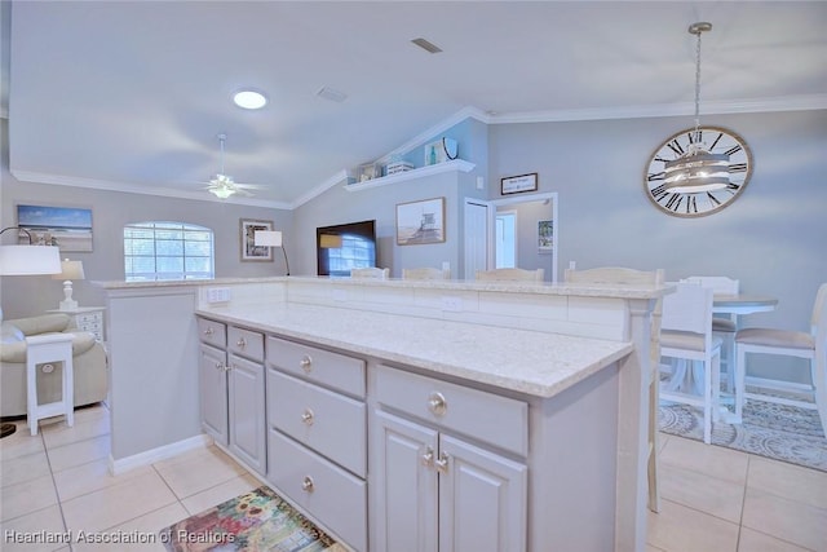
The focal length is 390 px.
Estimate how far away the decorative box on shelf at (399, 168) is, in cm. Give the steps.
Endpoints: (384, 171), (414, 166)
Real span ≈ 40.3 cm
Span in pixels = sqrt((414 - 384)^2 + (171 - 166)^2) = 30 px
Depth = focal length * real span / span in pixels = 390 * 40.3 / 30 = 523.9 cm
